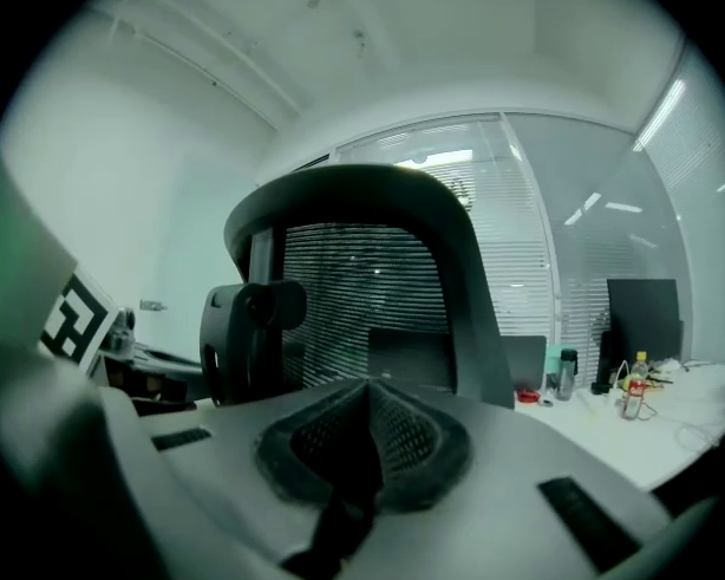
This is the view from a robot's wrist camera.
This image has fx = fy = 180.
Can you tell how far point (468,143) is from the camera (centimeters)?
Roughly 82 cm from the viewpoint.
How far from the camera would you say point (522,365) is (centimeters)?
It's 56 cm away.
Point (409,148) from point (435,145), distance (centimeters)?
Somewhere around 18 cm.
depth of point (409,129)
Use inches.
Depth: 39 in.
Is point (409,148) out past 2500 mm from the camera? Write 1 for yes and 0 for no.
0
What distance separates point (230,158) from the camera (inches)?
It's 57 in away.
